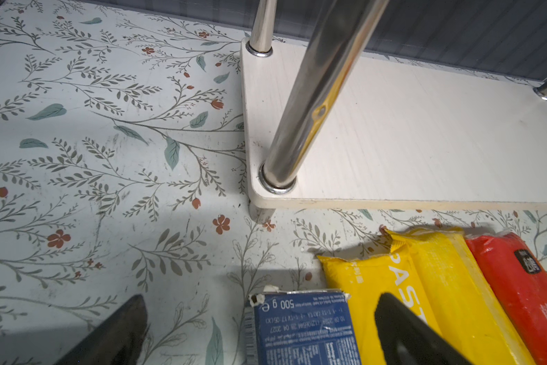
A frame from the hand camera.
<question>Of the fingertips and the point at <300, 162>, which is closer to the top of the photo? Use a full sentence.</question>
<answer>The point at <300, 162> is nearer the top of the photo than the fingertips.</answer>
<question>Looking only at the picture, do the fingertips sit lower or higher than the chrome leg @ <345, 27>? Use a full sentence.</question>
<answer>In the picture, the fingertips appear lower than the chrome leg @ <345, 27>.</answer>
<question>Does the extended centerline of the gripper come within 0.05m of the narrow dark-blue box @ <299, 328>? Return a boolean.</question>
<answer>False</answer>
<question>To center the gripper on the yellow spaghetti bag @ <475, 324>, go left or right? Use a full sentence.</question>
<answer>To grasp the yellow spaghetti bag @ <475, 324>, the jaws have to slide right.</answer>
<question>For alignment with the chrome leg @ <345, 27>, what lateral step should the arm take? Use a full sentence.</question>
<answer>The left-right offset of the chrome leg @ <345, 27> with respect to the end effector is 3.1cm right.</answer>
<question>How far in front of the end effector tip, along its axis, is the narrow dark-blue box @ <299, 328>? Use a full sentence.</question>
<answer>Moving straight along its axis, the tool tip reaches the level of the narrow dark-blue box @ <299, 328> after 3.4cm.</answer>
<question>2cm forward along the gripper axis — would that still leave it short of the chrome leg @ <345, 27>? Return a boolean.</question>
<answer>True</answer>
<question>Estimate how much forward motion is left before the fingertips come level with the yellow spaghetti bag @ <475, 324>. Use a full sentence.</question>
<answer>To be level with the yellow spaghetti bag @ <475, 324>, the gripper must still advance 5.4cm.</answer>
